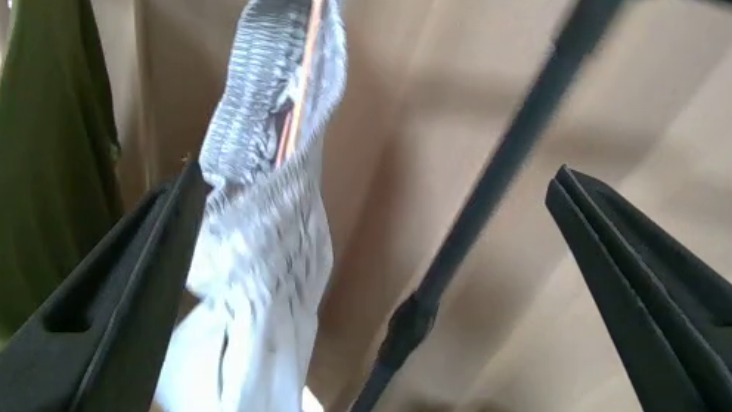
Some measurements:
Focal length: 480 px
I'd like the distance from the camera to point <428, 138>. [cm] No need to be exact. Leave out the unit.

59

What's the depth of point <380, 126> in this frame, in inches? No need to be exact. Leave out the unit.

23

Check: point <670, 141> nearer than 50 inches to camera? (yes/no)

Yes

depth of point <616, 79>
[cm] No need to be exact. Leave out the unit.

51

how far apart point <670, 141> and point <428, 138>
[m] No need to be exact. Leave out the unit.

0.27

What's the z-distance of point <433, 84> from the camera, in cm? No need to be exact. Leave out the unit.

54

